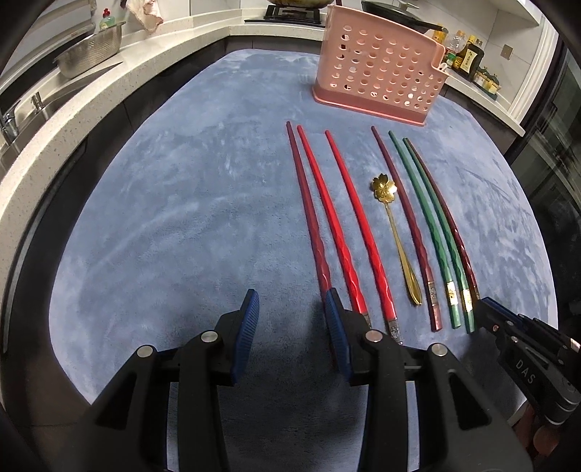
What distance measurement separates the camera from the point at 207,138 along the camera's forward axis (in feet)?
0.695

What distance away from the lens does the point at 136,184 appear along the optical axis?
174mm

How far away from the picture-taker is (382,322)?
0.450 ft

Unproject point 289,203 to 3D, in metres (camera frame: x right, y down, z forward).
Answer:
(-0.001, -0.026, 0.178)

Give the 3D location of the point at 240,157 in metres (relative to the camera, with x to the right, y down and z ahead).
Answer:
(-0.048, -0.075, 0.199)

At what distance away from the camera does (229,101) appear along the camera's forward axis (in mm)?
255

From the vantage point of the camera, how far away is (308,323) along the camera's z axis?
0.440ft

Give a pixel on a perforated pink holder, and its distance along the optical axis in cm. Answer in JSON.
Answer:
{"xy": [381, 68], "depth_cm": 21.0}

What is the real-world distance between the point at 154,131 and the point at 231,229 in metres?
0.184

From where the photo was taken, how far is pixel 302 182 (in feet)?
0.617

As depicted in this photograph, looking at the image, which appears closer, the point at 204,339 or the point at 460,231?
the point at 204,339

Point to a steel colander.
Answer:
(90, 50)

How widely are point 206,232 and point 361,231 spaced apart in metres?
0.119

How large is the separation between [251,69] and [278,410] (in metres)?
0.472

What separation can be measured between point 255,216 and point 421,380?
0.489 feet

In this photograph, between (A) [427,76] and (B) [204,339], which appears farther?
(A) [427,76]

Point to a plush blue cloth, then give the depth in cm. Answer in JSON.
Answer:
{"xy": [181, 217], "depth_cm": 16.1}

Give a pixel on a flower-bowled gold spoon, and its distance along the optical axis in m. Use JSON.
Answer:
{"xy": [392, 225], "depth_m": 0.178}

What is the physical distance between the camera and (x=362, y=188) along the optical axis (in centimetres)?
19.5

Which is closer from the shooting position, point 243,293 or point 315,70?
point 243,293

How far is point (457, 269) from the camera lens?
0.160m

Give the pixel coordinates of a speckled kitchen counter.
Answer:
(109, 90)
